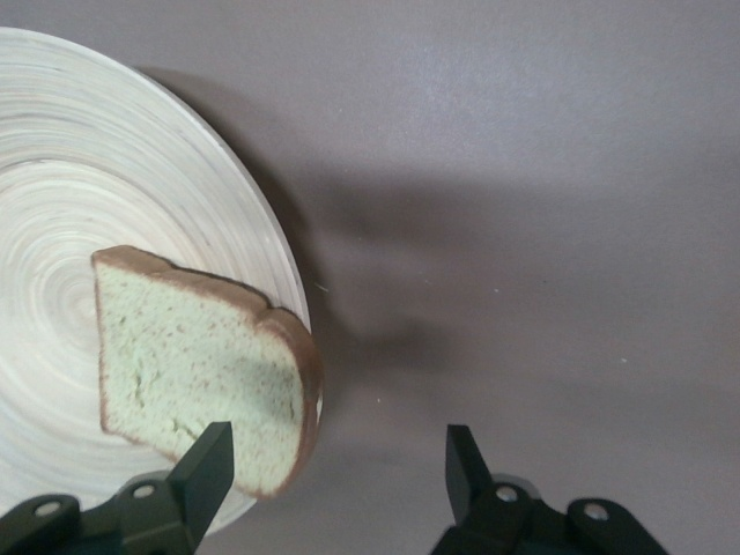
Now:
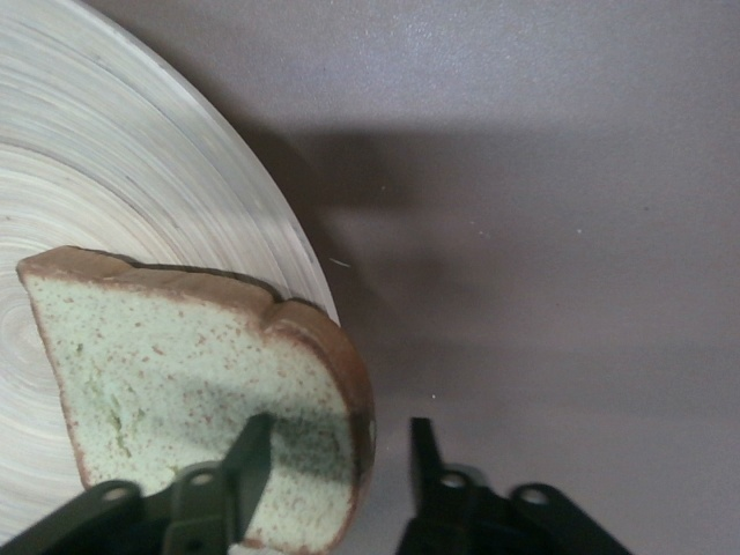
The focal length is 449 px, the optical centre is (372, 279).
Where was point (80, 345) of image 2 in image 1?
[124, 317]
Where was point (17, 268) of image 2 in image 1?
[92, 256]
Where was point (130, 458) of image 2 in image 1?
[142, 408]
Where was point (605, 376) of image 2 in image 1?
[508, 404]
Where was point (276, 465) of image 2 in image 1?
[248, 425]
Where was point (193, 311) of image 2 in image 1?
[210, 305]
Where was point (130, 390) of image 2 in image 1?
[153, 356]
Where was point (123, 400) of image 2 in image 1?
[146, 363]
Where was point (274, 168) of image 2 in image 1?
[284, 213]
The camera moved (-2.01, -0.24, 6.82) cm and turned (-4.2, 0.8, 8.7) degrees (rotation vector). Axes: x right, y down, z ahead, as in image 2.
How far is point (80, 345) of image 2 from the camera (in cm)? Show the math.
In image 1: (124, 317)
Lens distortion: small
Without the rotation = (124, 317) rotated by (4.2, -0.8, -8.7) degrees = (124, 322)
Parallax in x = 124 - 80 = 44 px
Pixels from centre = 124 - 372 = -248 px
Depth = (focal length * move right - pixels from centre * move ahead) / parallax = (449 * (-2.01) - (-248) * 6.82) / 44 = (-902.49 - (-1691.36)) / 44 = 788.87 / 44 = 17.9 cm
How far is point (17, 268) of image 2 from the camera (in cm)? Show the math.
In image 1: (92, 256)
Lens distortion: small
Without the rotation = (92, 256) rotated by (4.2, -0.8, -8.7) degrees = (80, 266)
Parallax in x = 80 - 17 = 63 px
Pixels from centre = 80 - 372 = -292 px
Depth = (focal length * move right - pixels from centre * move ahead) / parallax = (449 * (-2.01) - (-292) * 6.82) / 63 = (-902.49 - (-1991.44)) / 63 = 1088.95 / 63 = 17.3 cm
